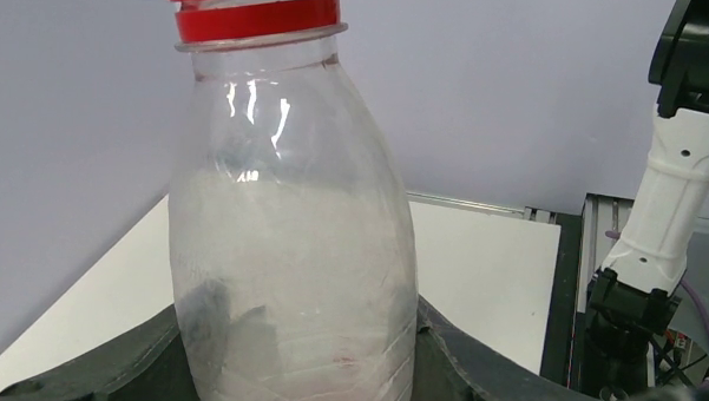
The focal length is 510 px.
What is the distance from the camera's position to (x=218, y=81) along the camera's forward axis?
89mm

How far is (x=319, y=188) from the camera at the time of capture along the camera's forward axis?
3.59 inches

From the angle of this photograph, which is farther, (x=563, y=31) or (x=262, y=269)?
(x=563, y=31)

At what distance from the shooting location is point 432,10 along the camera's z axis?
782mm

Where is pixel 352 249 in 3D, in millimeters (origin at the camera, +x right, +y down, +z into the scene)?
(-1, 9, 95)

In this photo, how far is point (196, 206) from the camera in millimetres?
93

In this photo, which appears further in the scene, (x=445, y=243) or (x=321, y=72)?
(x=445, y=243)

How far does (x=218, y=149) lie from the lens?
90 millimetres

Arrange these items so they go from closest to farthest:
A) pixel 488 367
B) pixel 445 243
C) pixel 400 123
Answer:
pixel 488 367 < pixel 445 243 < pixel 400 123

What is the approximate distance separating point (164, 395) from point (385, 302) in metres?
0.04

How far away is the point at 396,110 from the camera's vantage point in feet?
2.94

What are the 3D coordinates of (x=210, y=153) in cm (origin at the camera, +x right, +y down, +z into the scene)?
(-2.6, -0.8, 9.1)

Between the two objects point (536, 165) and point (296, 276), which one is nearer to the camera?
point (296, 276)

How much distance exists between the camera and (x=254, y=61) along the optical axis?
0.09 meters

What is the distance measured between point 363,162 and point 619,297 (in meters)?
0.53

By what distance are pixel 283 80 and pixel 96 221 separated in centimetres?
85.0

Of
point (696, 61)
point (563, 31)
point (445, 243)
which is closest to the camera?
point (696, 61)

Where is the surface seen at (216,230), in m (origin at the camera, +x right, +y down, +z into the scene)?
(-0.025, 0.006, 0.091)

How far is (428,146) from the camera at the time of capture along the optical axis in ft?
3.00

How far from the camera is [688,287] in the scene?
69.7 centimetres

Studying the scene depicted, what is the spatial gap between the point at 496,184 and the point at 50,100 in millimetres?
717

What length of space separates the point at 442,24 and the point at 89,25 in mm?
529

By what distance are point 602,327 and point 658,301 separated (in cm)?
8.7
